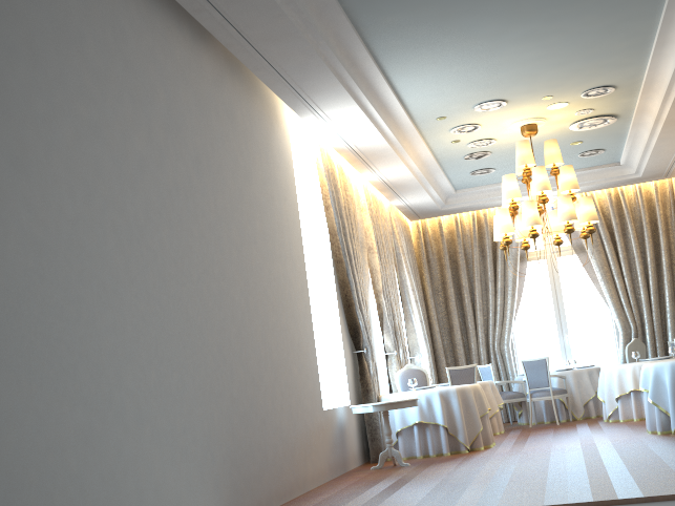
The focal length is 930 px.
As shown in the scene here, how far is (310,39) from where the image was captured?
8.41 meters

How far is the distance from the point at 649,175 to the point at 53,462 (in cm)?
1407

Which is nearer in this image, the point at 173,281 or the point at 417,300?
the point at 173,281

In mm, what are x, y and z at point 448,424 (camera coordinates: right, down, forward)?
(1408, 2177, 11805)

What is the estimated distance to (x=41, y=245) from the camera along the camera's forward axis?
5.07 meters

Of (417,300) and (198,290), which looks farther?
(417,300)

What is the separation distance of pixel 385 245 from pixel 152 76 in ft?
27.7

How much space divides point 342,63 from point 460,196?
27.6 feet

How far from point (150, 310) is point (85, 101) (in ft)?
4.79

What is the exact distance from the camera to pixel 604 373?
47.1ft

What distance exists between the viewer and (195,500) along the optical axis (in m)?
6.55

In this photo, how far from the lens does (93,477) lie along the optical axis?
522cm

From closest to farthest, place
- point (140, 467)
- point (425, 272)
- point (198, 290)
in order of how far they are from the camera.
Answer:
point (140, 467) → point (198, 290) → point (425, 272)

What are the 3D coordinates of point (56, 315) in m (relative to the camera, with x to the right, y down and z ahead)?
(-1.56, 0.35, 5.10)

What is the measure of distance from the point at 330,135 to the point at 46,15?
616cm

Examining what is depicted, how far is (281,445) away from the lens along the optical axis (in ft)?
28.5

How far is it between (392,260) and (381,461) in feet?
16.5

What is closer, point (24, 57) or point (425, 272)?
point (24, 57)

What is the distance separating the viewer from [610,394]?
557 inches

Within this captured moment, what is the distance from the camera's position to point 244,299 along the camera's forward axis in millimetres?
8299

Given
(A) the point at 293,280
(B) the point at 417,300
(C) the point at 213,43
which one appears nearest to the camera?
(C) the point at 213,43

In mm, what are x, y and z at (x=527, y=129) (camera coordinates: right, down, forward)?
(2624, -1704, 12996)

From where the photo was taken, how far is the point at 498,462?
9.95 metres
